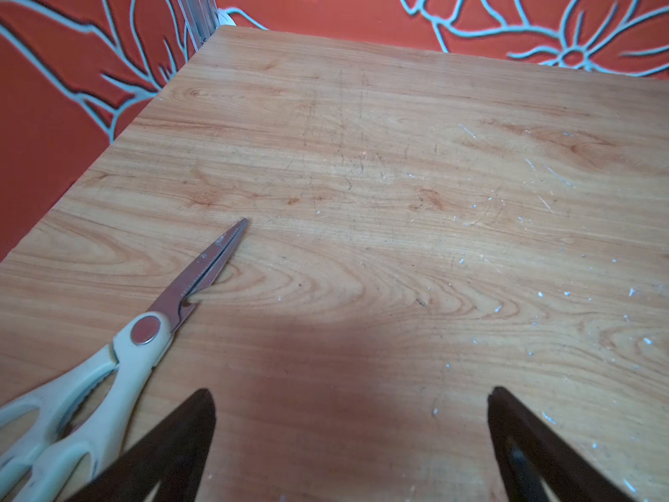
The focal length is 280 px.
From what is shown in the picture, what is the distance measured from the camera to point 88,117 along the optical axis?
0.950ft

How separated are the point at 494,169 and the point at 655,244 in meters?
0.127

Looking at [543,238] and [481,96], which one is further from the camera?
[481,96]

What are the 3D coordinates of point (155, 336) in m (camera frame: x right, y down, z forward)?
(-0.100, 0.045, 0.165)

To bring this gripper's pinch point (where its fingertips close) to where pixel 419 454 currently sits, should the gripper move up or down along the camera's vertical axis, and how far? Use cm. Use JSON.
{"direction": "down", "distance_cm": 4.8}

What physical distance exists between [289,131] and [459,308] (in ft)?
0.700

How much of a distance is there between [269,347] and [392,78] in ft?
1.006

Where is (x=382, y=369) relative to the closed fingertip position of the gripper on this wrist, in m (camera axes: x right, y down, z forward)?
(0.024, 0.016, 0.067)

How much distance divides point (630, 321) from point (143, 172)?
1.234 feet

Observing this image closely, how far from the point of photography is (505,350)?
0.166 meters

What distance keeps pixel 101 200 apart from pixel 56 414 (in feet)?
0.484

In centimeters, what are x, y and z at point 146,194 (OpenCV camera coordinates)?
(-15.1, -4.3, 23.4)

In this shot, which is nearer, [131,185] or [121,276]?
[121,276]

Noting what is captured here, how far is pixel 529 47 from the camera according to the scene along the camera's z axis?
34.9 cm

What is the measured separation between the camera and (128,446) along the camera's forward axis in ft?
0.485

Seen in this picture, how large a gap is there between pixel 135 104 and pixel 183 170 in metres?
0.167

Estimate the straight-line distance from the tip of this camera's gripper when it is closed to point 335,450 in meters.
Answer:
0.067

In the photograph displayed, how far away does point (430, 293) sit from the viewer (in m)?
0.186

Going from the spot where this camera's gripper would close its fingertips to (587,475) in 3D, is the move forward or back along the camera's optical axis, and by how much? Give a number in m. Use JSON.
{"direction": "back", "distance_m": 0.035}

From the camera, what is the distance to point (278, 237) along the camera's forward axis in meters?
0.211

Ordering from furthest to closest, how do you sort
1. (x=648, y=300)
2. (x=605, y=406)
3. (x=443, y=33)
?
(x=443, y=33), (x=648, y=300), (x=605, y=406)

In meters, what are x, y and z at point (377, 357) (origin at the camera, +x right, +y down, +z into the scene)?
(0.026, 0.058, 0.166)

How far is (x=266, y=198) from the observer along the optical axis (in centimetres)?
23.0

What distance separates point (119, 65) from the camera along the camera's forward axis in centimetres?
31.1

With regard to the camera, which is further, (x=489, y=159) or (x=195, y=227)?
(x=489, y=159)

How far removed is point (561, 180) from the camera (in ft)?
0.774

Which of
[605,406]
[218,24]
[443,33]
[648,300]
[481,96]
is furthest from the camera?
[218,24]
